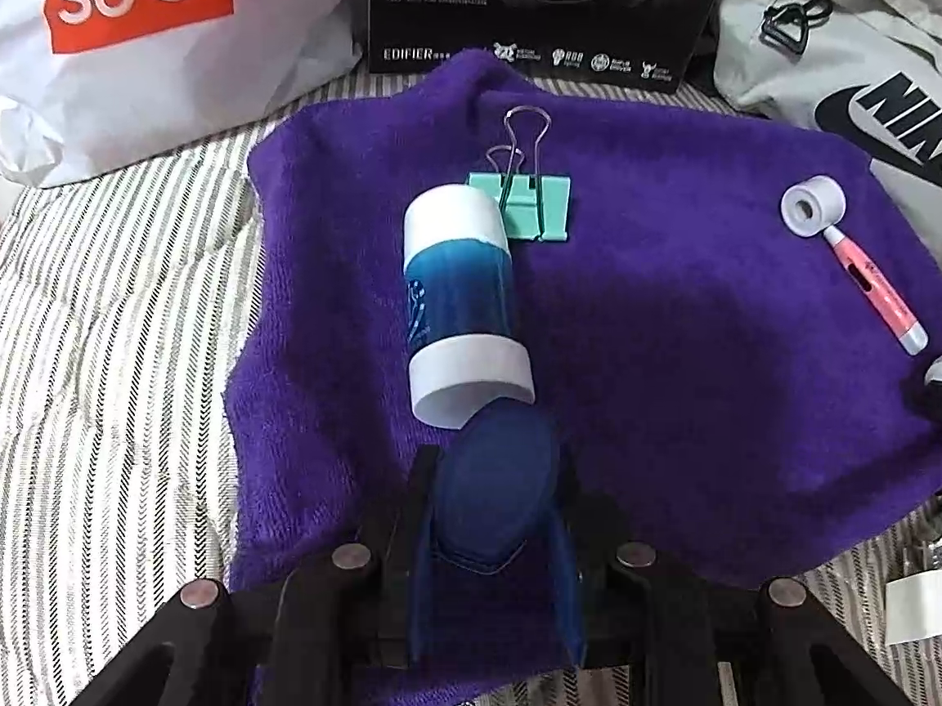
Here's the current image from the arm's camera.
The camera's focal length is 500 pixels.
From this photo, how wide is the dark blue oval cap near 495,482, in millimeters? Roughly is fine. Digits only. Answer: 23
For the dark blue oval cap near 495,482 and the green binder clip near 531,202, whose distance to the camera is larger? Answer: green binder clip
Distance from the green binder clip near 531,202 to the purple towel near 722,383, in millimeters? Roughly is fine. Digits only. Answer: 104
